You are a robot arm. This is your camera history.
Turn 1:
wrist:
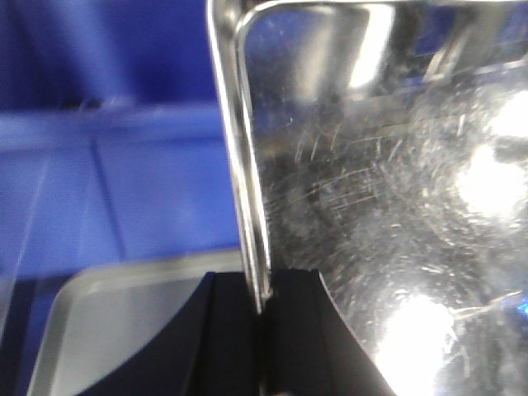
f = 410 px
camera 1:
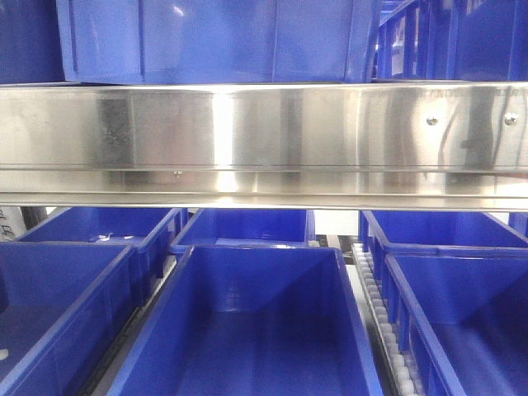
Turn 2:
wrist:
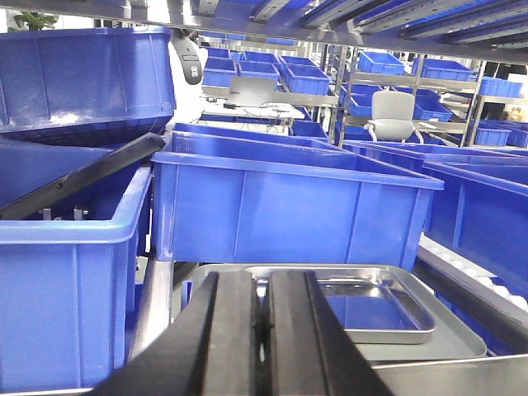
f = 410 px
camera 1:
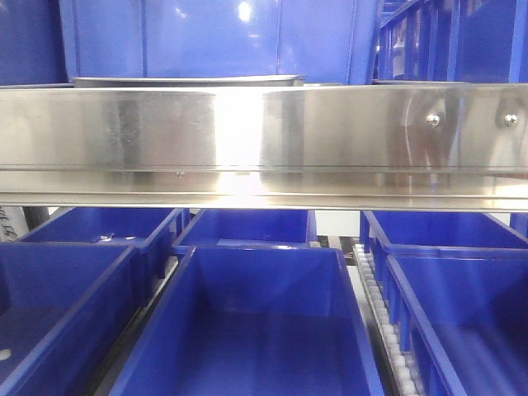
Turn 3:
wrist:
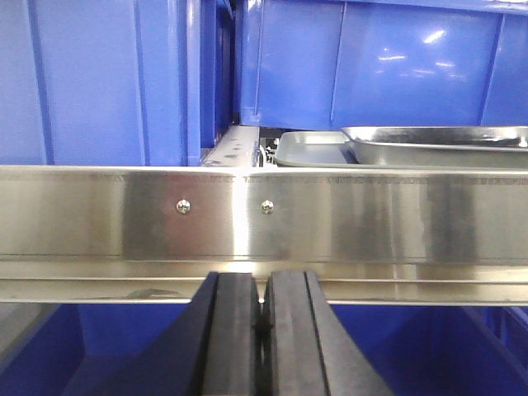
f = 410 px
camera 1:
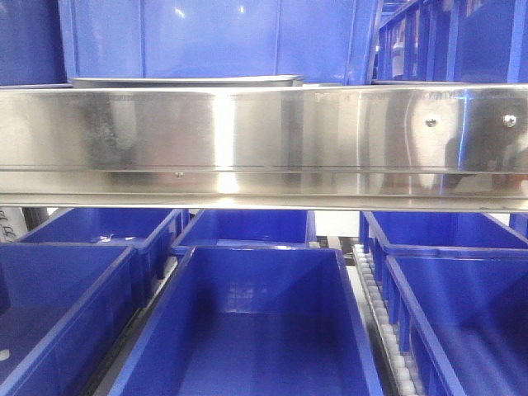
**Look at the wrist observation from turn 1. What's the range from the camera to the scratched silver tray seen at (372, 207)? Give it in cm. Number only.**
15.8

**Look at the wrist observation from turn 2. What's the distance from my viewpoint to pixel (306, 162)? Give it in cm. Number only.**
98.6

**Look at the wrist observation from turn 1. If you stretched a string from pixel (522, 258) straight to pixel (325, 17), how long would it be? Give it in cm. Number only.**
12.9

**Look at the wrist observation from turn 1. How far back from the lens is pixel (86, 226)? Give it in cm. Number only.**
36.4

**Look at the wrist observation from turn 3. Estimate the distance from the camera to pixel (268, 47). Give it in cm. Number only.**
51.4

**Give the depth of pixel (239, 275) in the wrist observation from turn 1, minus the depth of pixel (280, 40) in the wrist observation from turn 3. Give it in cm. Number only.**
-41.5

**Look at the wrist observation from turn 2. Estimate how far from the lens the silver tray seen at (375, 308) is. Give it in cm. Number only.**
60.0

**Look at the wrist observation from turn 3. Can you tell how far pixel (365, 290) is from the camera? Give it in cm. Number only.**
28.5

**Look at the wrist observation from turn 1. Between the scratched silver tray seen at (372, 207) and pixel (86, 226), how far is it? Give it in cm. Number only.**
28.5

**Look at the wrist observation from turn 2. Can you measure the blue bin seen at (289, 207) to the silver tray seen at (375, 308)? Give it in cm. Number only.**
19.7

